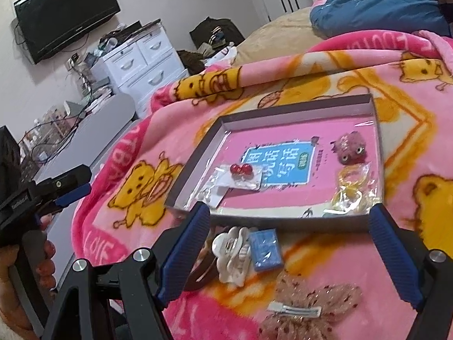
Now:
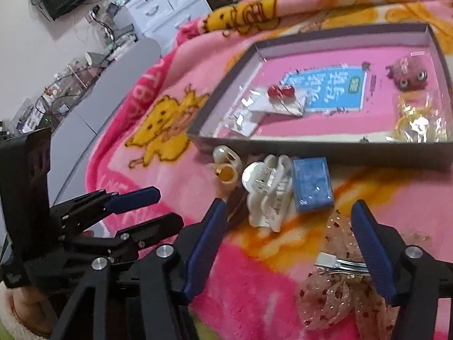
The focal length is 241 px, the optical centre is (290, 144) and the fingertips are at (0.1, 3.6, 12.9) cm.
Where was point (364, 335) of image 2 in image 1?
out of view
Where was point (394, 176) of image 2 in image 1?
[332, 240]
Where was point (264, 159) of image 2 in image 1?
[228, 230]
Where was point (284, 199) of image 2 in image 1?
[245, 261]
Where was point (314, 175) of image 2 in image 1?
[266, 244]
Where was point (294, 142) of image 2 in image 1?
[251, 217]
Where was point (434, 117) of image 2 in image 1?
[367, 188]
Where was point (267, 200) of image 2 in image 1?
[231, 263]
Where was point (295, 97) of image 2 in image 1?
[253, 174]
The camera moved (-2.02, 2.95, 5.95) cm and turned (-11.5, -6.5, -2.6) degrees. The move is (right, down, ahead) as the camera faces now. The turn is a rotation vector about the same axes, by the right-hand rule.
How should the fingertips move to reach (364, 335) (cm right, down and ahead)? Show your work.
Match in image 1: out of view, so can't triangulate
Depth ~ 11.0 cm
Right of the camera ~ 4.7 cm
Down from the camera ~ 11.9 cm
Offset = (right, down, depth) - fingertips = (4.7, 11.9, 11.0) - (0.1, 3.6, 12.9) = (4.6, 8.3, -1.9) cm
Between the fingers? no
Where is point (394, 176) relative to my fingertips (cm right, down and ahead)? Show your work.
Match in image 1: (332, 240)
Lens distortion: too large to triangulate
Depth ~ 19.7 cm
Right of the camera ~ 9.2 cm
Down from the camera ~ 2.8 cm
Offset = (right, down, depth) - fingertips = (9.2, 2.8, 19.7) - (0.1, 3.6, 12.9) = (9.1, -0.8, 6.8) cm
Between the fingers? no
